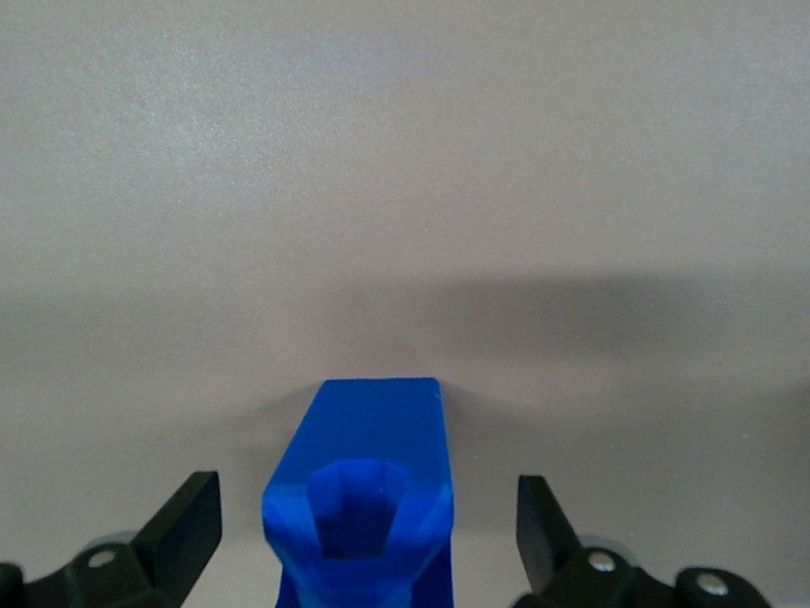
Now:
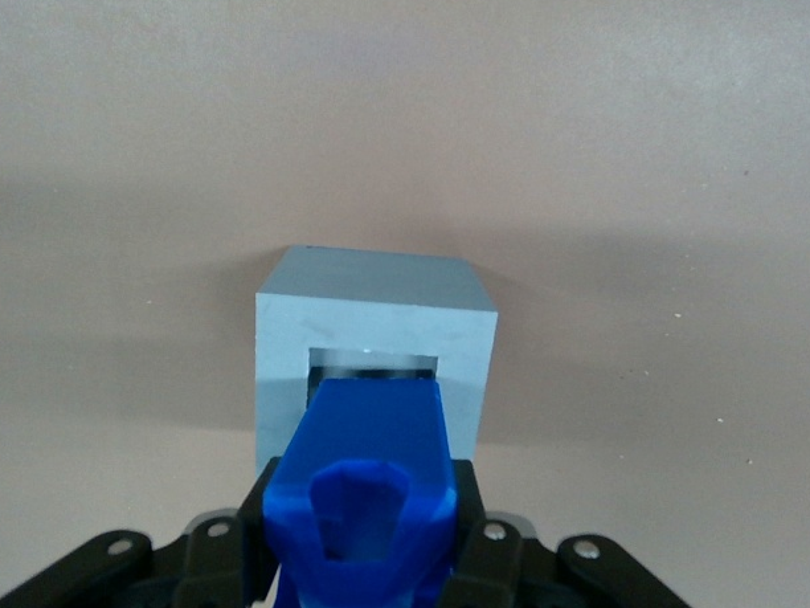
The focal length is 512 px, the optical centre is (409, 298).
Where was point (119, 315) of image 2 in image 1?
[709, 459]
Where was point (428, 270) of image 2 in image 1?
out of view
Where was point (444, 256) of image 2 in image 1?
out of view
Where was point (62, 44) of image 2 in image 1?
[690, 127]
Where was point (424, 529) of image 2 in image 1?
moved
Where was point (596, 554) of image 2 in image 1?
on the gripper
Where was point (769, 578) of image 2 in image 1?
out of view
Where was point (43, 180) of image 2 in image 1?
[640, 296]
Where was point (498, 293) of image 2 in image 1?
out of view
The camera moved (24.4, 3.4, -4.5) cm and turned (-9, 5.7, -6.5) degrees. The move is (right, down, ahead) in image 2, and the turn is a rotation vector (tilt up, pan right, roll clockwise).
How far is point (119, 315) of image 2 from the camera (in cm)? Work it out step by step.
Match in image 1: (709, 459)
Lens distortion: small
Corrected for the turn = (709, 459) rotated by (9, -5.7, 6.5) degrees = (621, 396)
Parallax in x = 621 - 119 = 502 px
Pixels from centre = 621 - 409 = 212 px
Depth = (focal length * move right - pixels from centre * move ahead) / parallax = (512 * 24.4 - 212 * (-4.5)) / 502 = (12492.8 - (-954)) / 502 = 13446.8 / 502 = 26.8 cm
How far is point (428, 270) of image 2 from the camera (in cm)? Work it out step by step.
Match in image 1: out of view, so can't triangulate
Depth: about 24.0 cm
